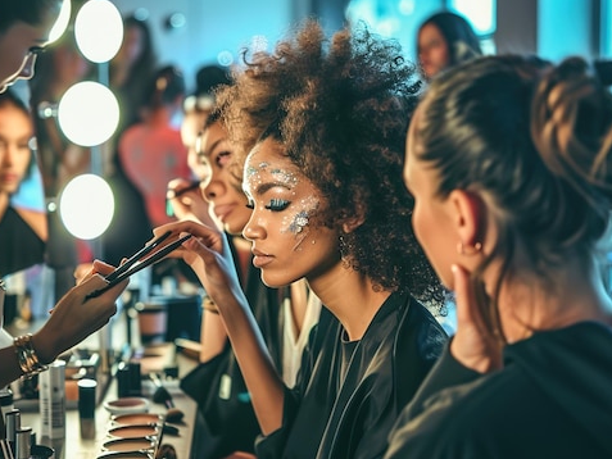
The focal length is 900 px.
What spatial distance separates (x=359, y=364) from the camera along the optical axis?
130 cm

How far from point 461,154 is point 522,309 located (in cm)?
17

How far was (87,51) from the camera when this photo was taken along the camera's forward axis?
2.18 m

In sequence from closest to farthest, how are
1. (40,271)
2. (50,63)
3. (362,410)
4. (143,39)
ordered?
(362,410) → (50,63) → (40,271) → (143,39)

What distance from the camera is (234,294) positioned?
167 cm

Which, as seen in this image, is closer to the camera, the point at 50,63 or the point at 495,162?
the point at 495,162

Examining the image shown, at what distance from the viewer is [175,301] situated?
2738mm

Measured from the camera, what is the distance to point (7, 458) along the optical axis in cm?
124

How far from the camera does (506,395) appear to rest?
0.84 m

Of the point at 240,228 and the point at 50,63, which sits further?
the point at 50,63

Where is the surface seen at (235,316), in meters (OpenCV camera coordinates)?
(-0.13, 0.16, 1.66)

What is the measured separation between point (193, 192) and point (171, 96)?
82.2 inches

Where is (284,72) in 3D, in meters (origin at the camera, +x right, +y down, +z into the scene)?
(-0.03, -0.25, 1.44)

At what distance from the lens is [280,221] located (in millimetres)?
1375

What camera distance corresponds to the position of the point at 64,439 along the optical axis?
167cm

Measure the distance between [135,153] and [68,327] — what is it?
3142 mm

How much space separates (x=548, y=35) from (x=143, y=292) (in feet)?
5.32

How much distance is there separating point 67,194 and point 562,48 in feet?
5.96

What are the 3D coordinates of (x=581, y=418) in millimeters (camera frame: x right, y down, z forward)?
(251, 173, 828)

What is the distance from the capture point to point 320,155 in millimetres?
1329

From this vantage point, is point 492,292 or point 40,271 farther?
point 40,271

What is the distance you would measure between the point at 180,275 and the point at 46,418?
5.96 feet

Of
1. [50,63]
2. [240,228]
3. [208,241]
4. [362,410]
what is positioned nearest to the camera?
[362,410]
